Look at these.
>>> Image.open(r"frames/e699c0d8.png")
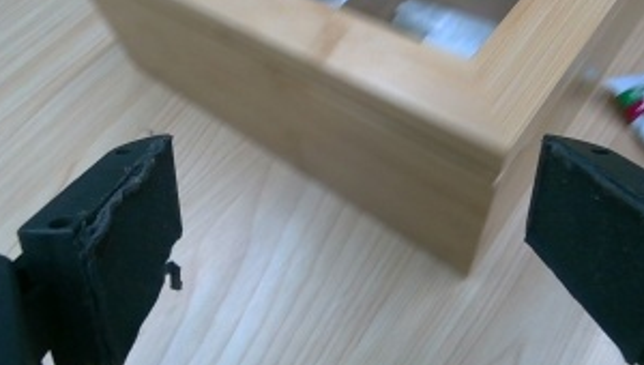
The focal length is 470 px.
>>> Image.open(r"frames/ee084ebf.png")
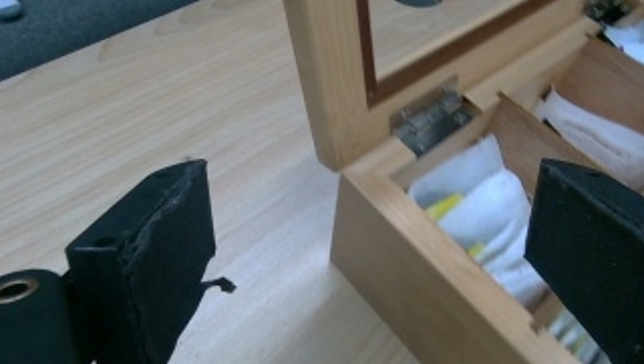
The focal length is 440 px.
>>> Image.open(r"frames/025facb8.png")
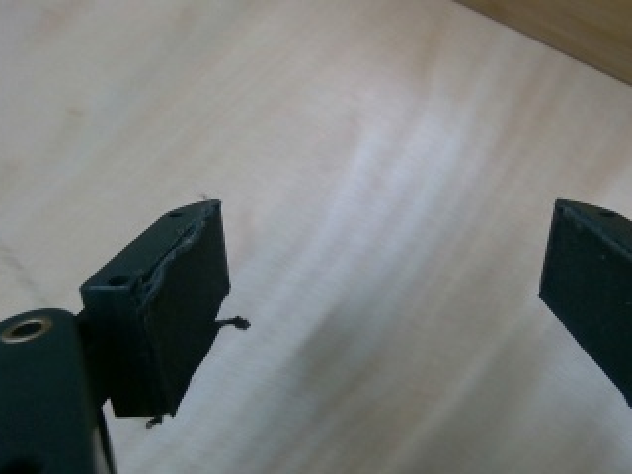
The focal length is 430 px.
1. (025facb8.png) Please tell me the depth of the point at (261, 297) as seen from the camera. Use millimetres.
I'd say 133 mm.
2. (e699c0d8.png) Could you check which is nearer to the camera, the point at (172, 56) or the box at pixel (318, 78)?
The nearer one is the box at pixel (318, 78).
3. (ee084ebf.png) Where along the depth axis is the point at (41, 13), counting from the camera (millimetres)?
Close to 1350 mm.
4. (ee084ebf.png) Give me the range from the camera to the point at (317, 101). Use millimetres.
The camera is 144 mm from the point at (317, 101).
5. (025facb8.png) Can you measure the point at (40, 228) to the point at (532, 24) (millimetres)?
I'd say 190 mm.
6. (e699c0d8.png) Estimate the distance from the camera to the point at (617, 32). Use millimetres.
Maybe 187 mm.
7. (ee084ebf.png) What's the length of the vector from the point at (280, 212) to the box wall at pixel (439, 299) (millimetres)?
Best guess: 108 mm.
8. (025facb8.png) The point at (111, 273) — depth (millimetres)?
It's roughly 68 mm from the lens.
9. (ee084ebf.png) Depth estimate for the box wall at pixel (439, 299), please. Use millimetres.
Maybe 146 mm.
